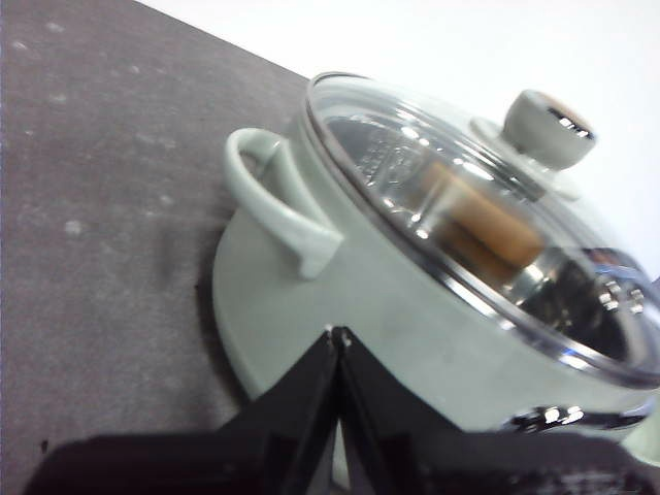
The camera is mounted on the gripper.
Longest visible extent of the round lid knob located at (541, 128) (metres)? Round it.
0.04 m, roughly.
The handle located at (315, 241) vs the round lid knob located at (541, 128), which is nearer the lens?
The handle, I think.
